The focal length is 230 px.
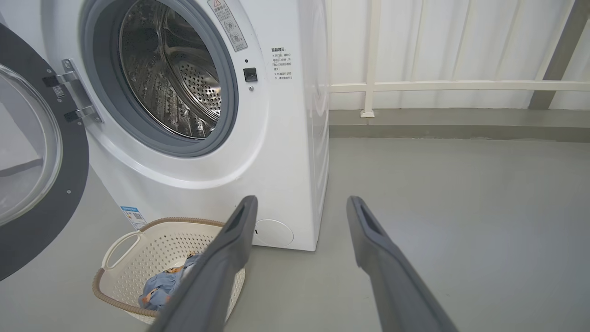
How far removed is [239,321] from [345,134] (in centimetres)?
90.0

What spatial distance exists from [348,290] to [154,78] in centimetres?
66.9

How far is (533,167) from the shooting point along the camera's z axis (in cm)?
78.5

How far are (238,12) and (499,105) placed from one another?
1353 millimetres

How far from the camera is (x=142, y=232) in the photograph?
53.1 cm

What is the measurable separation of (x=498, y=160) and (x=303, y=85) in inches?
36.05

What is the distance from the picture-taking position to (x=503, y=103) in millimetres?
1093

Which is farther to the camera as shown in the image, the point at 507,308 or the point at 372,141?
the point at 372,141

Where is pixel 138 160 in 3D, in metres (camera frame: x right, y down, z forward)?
(-0.359, -0.010, 0.529)

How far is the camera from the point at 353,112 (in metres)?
1.215

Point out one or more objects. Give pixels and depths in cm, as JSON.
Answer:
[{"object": "white railing", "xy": [451, 86], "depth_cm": 99.5}]

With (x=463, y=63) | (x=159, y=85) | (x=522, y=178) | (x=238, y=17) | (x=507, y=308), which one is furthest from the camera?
(x=463, y=63)

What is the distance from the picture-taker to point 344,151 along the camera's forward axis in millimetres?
1014

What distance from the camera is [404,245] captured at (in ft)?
1.879

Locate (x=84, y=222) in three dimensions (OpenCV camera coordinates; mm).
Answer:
(-728, 204, 776)

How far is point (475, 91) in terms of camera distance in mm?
1097

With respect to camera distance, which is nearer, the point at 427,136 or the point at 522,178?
the point at 522,178

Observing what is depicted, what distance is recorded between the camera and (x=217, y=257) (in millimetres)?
68
